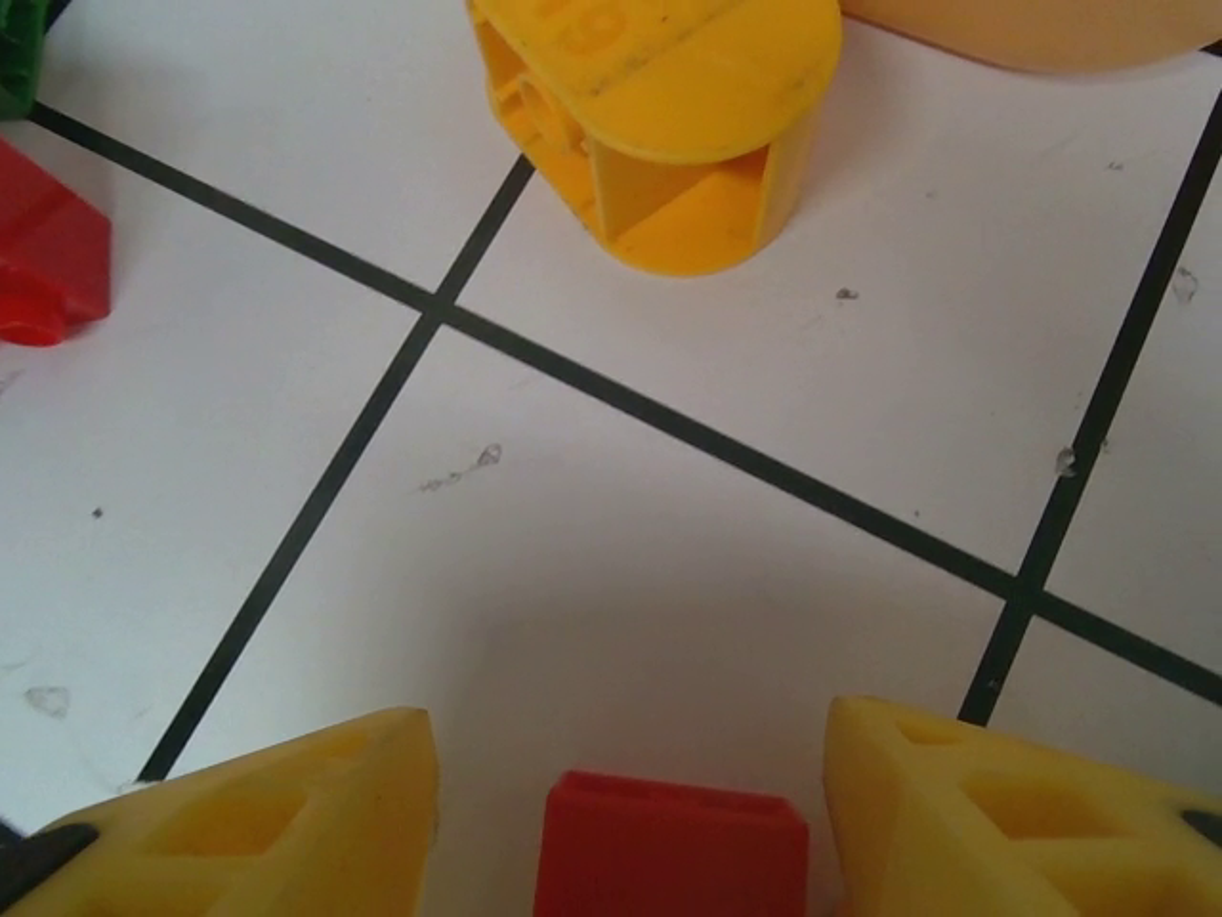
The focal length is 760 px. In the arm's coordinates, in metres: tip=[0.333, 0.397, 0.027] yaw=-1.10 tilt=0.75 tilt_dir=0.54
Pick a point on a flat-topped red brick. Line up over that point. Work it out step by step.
Flat-topped red brick: at (669, 843)
Where the gripper would land: (632, 738)
Gap right in the image ≈ 0.005 m
Gap up in the image ≈ -0.012 m
Image right, in the arm's axes = (cos(yaw), sin(yaw)) = (cos(-1.10), sin(-1.10)) = (0.454, -0.891)
Image up, in the arm's axes = (-sin(yaw), cos(yaw)) = (0.891, 0.454)
Move = gap right × image right + gap up × image up = 0.005 × (0.454, -0.891) + (-0.012) × (0.891, 0.454) = (-0.008, -0.010) m
Goal = tip + move = (0.333, 0.397) + (-0.008, -0.010) = (0.325, 0.387) m
Length of the move = √((-0.008)² + (-0.010)²) = 0.013 m
Lined up before moving (within 0.02 m)? 0.013 < 0.02, so yes
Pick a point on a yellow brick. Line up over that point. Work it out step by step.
Yellow brick: at (659, 136)
Where the gripper would land: (632, 738)
Gap right in the image ≈ 0.007 m
Gap up in the image ≈ 0.072 m
Image right, in the arm's axes = (cos(yaw), sin(yaw)) = (cos(-1.10), sin(-1.10)) = (0.454, -0.891)
Image up, in the arm's axes = (-sin(yaw), cos(yaw)) = (0.891, 0.454)
Move = gap right × image right + gap up × image up = 0.007 × (0.454, -0.891) + 0.072 × (0.891, 0.454) = (0.067, 0.026) m
Goal = tip + move = (0.333, 0.397) + (0.067, 0.026) = (0.400, 0.423) m
Length of the move = √(0.067² + 0.026²) = 0.072 m
Lined up before moving (within 0.02 m)? 0.072 ≥ 0.02, so no
